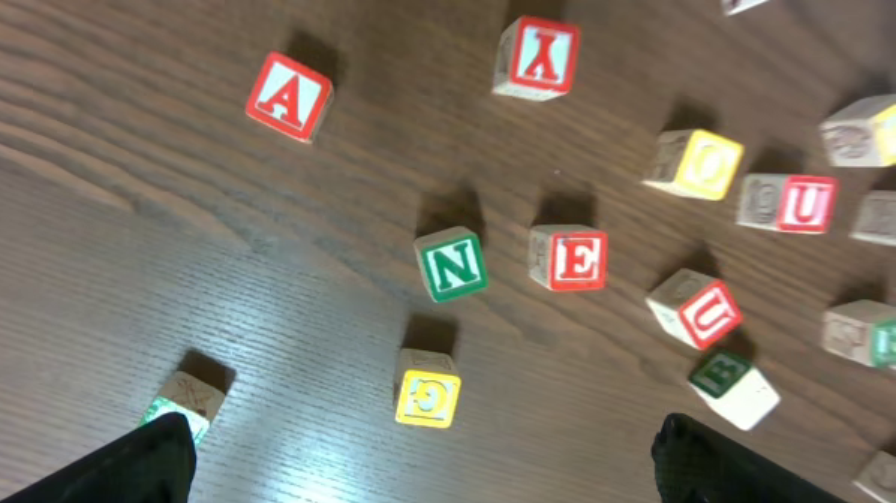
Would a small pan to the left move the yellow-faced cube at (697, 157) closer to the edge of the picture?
yes

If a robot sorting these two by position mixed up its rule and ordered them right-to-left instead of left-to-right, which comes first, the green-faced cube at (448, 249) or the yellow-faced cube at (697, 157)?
the yellow-faced cube

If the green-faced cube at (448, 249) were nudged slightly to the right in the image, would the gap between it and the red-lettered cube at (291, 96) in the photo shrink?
no

